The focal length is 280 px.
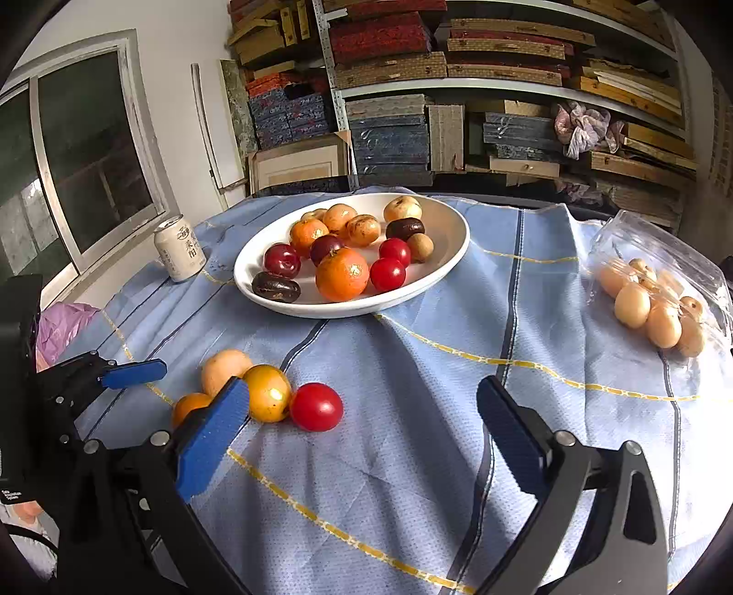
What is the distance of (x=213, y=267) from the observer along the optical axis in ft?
1.21

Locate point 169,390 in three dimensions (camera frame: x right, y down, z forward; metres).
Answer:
(-0.174, 0.082, 0.203)

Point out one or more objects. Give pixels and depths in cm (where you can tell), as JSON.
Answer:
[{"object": "red fruit", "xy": [316, 408], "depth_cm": 15.3}, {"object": "purple bag", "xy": [60, 325]}]

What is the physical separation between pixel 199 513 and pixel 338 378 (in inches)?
5.54

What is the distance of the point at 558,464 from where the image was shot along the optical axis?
0.05 m

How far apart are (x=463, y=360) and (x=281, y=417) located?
12.9 cm

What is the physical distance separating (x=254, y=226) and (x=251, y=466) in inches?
17.34

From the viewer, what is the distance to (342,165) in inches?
51.06

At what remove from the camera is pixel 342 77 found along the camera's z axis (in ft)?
3.47

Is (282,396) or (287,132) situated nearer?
(282,396)

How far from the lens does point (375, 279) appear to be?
0.24m

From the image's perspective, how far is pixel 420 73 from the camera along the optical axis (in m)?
0.94

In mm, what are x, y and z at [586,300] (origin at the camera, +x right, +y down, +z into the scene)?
(213, 0, 206)

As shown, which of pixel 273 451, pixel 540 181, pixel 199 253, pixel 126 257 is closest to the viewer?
pixel 273 451

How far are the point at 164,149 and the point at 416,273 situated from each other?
149.0 centimetres

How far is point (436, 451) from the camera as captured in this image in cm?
13.9

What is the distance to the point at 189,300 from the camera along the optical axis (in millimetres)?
314

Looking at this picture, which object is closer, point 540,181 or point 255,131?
point 540,181
